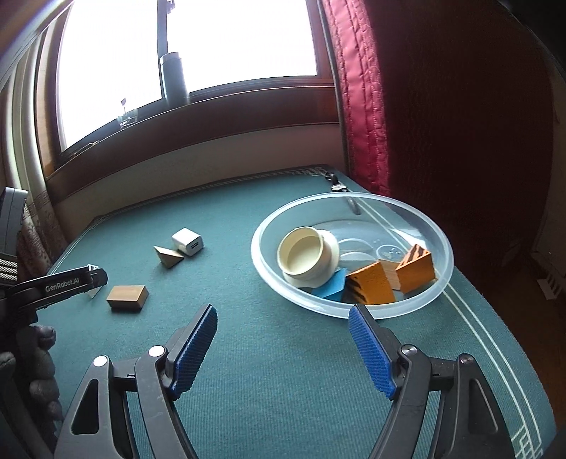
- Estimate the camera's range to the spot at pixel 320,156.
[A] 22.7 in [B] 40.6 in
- [A]
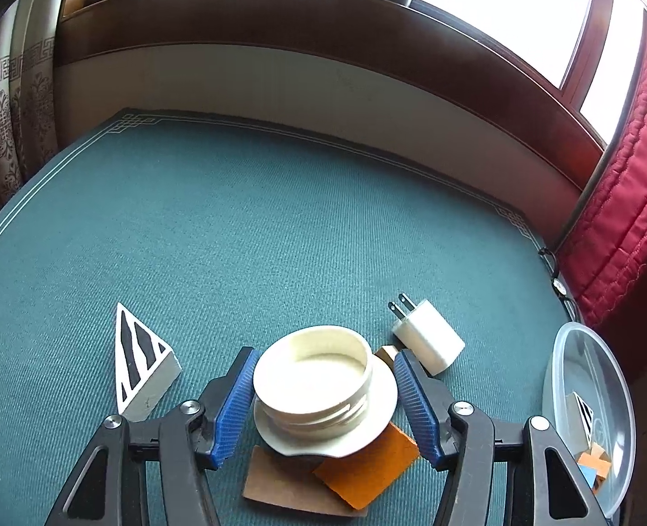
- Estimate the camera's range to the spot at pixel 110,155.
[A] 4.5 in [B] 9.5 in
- [B]
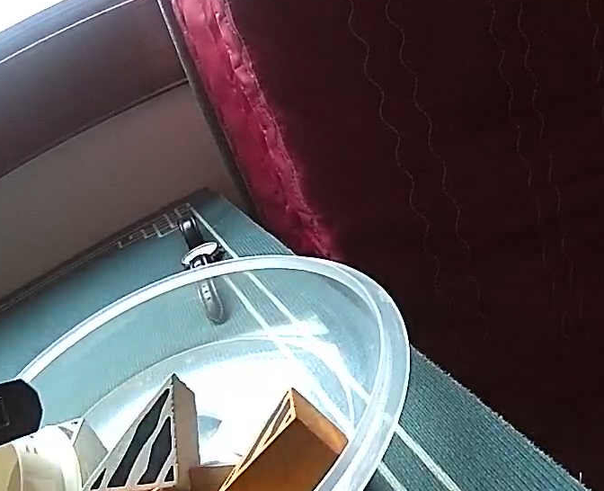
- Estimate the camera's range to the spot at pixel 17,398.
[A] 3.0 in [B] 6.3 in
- [B]
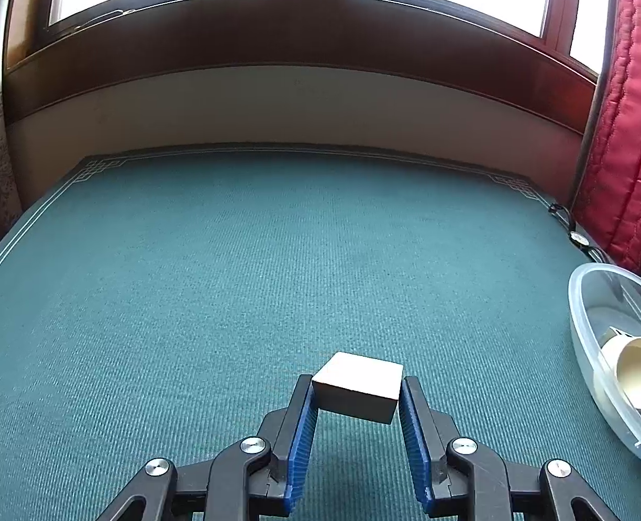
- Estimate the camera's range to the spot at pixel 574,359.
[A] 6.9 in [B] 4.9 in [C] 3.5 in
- [A]
